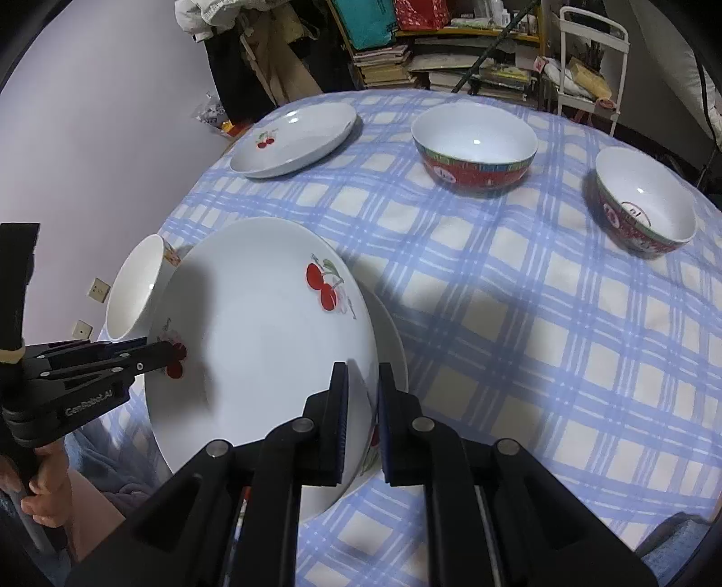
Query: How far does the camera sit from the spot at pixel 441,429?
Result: 2.9 inches
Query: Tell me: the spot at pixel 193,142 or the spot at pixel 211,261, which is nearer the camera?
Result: the spot at pixel 211,261
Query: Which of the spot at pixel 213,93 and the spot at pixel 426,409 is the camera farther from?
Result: the spot at pixel 213,93
